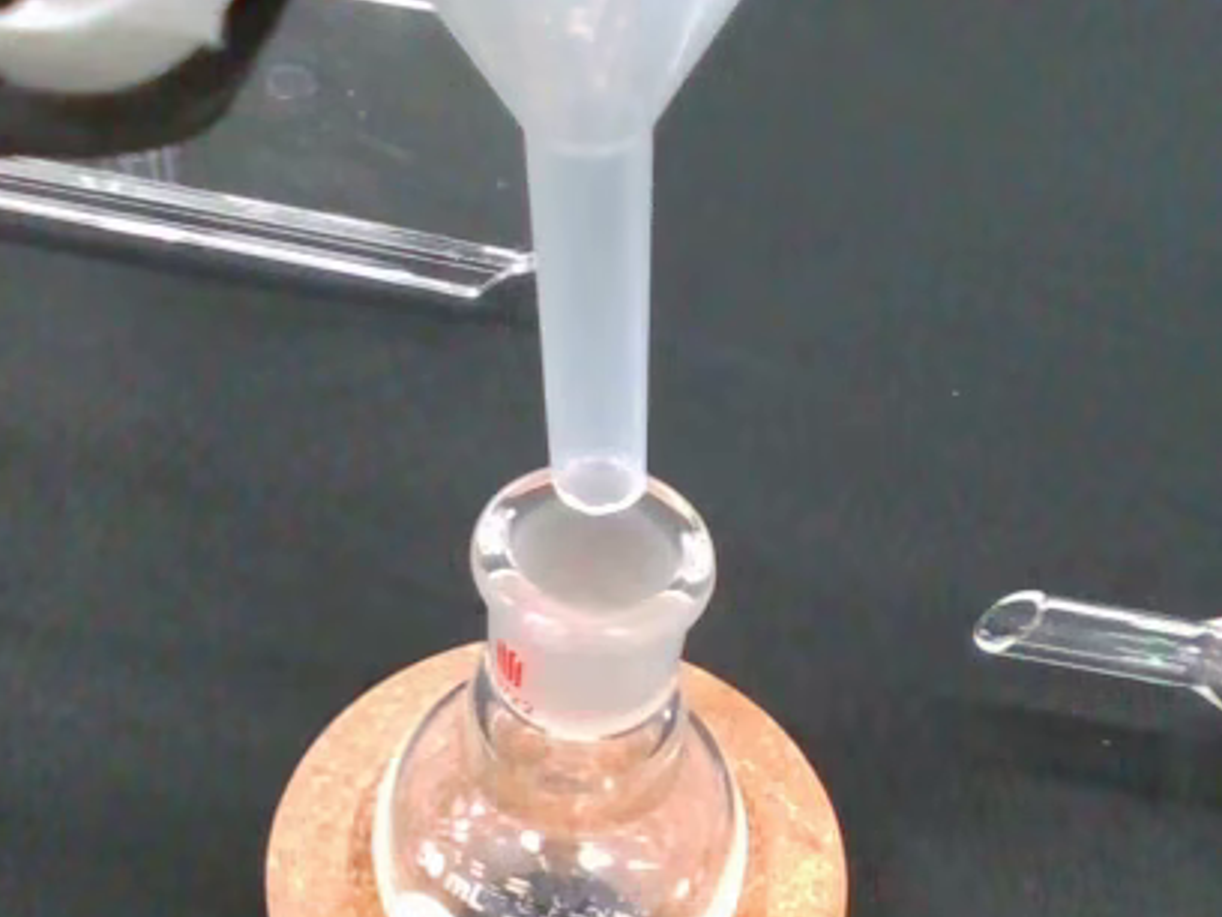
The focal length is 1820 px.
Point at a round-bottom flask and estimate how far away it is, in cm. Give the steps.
Position in the image: (558, 813)
Opposite edges: (405, 746), (714, 746)
Span in pixels = 714 - 405 = 309 px
True span: about 4.0 cm
Depth = focal length * true span / span in pixels = 1820 * 4.0 / 309 = 23.6 cm
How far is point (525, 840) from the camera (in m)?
0.225
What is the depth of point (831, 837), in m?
0.254
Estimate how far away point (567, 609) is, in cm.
19.6
